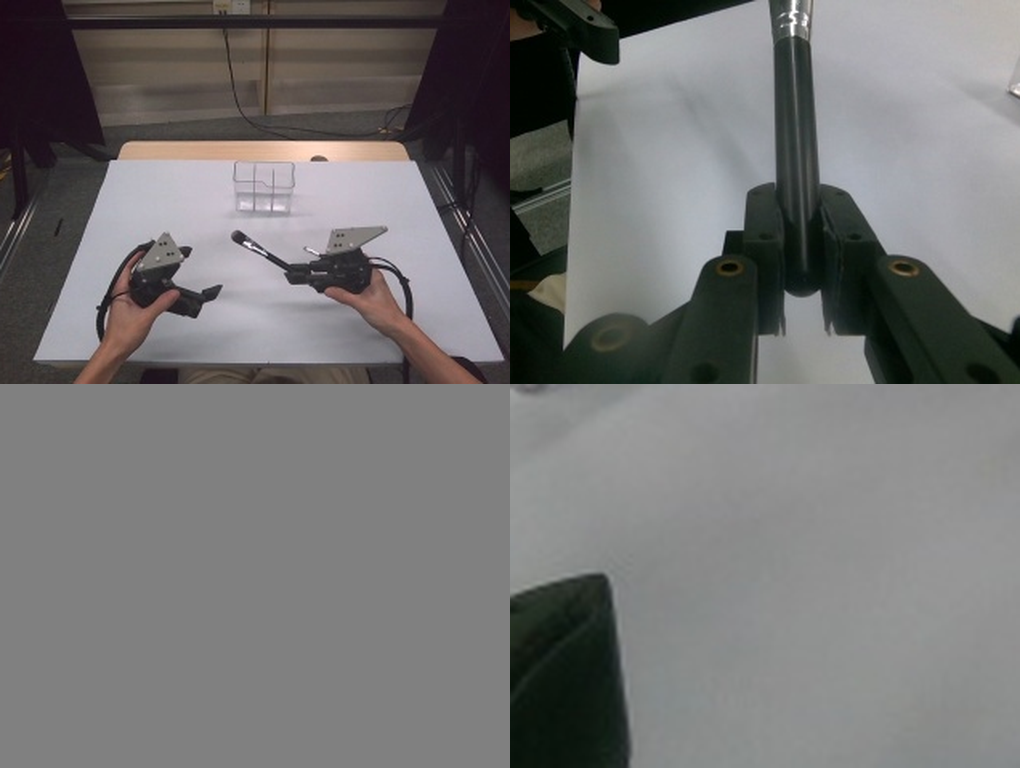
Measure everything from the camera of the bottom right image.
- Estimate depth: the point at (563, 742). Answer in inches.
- 3.4in
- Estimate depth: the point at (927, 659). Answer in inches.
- 8.4in
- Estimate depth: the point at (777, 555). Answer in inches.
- 9.5in
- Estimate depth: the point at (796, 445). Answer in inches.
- 10.5in
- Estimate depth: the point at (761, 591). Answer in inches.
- 9.2in
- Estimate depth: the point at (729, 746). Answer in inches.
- 8.2in
